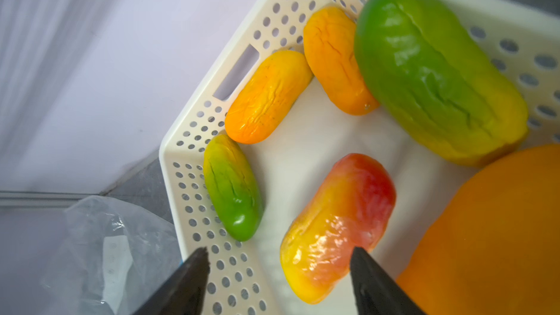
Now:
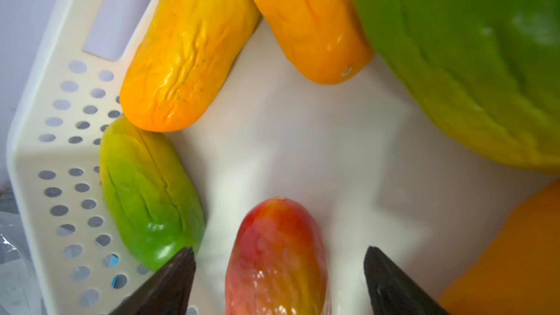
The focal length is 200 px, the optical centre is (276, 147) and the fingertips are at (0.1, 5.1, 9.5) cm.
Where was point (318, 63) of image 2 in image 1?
[350, 102]
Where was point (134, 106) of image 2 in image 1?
[234, 125]
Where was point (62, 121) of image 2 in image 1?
[189, 134]
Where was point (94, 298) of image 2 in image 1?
[198, 238]
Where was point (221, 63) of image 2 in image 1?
[287, 103]
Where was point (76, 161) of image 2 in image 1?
[189, 160]
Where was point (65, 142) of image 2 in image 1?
[186, 147]
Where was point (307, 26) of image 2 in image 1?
[344, 83]
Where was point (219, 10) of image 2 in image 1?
[291, 74]
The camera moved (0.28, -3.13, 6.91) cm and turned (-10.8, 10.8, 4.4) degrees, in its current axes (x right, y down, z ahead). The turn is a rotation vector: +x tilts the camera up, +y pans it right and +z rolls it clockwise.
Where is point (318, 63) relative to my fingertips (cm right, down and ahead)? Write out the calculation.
Match in image 1: (350, 102)
Lens distortion: small, but non-square pixels can throw off triangulation
Depth by eye ≈ 10.0 cm
Right of the camera ≈ 2.1 cm
Down from the camera ≈ -3.9 cm
From the fingertips = (right, down, depth) - fingertips = (2.1, -3.9, 10.0) - (0.1, 5.1, 9.5) = (2.0, -9.0, 0.5) cm
Would closing now pinch that exact spot? no
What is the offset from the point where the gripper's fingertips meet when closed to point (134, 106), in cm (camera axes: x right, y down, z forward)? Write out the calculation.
Match in image 1: (234, 125)
Lens distortion: small
Without the rotation = (234, 125) rotated by (10.8, -10.8, -4.4) degrees = (187, 88)
Parallax in x = 187 - 134 = 53 px
Pixels from centre = 187 - 276 = -89 px
Depth = (focal length * move right - pixels from centre * move ahead) / parallax = (200 * 0.28 - (-89) * 6.91) / 53 = (56 - (-614.99)) / 53 = 670.99 / 53 = 12.7 cm
Right of the camera = (x - centre x) * depth / focal length = (134 - 276) * 12.7 / 200 = -9.0 cm
Down from the camera = (y - centre y) * depth / focal length = (106 - 147) * 12.7 / 200 = -2.6 cm
From the fingertips = (right, down, depth) - fingertips = (-9.0, -2.6, 12.7) - (0.1, 5.1, 9.5) = (-9.1, -7.7, 3.2) cm
Would closing now pinch that exact spot? no
